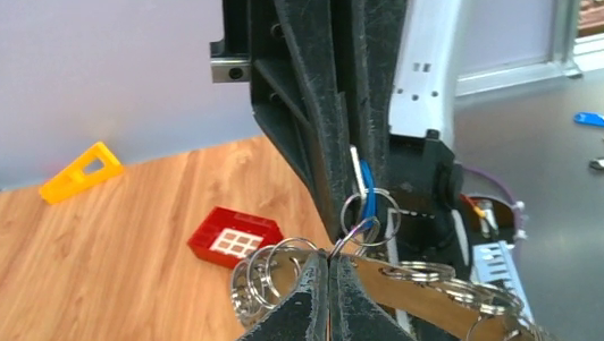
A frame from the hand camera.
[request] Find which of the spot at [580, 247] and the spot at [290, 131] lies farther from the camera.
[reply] spot at [580, 247]
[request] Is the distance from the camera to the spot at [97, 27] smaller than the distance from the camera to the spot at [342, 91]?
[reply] No.
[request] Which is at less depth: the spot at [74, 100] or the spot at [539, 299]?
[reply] spot at [539, 299]
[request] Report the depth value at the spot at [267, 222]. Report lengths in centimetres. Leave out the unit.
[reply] 60.1
